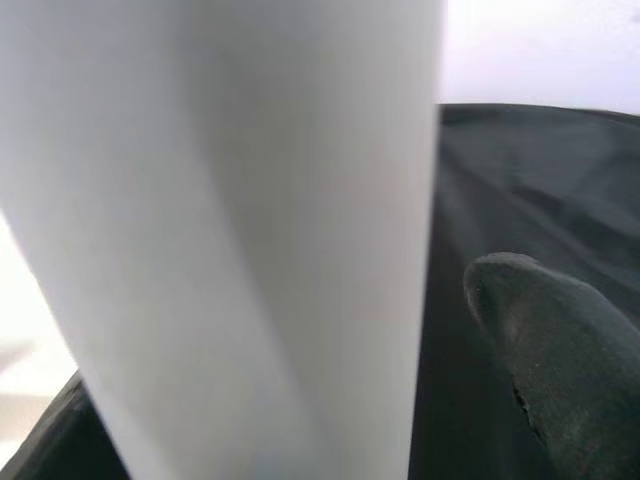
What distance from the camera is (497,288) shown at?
3.21 inches

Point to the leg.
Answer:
(220, 220)

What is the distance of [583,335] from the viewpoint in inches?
2.63

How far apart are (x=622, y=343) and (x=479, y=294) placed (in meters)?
0.026

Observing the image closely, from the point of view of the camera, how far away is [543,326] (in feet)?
0.232

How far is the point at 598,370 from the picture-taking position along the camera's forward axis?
0.062 metres

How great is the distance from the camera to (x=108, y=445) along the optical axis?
71mm

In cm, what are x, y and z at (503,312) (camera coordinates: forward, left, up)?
(7.7, -3.5, -1.5)

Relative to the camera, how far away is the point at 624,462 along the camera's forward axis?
0.049m

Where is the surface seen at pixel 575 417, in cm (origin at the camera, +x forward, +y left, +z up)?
(6.3, -4.0, -2.9)

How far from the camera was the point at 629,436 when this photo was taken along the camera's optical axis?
0.174 ft

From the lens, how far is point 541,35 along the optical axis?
46.6cm

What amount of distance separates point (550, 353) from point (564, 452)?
0.050ft

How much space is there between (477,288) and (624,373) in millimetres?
31
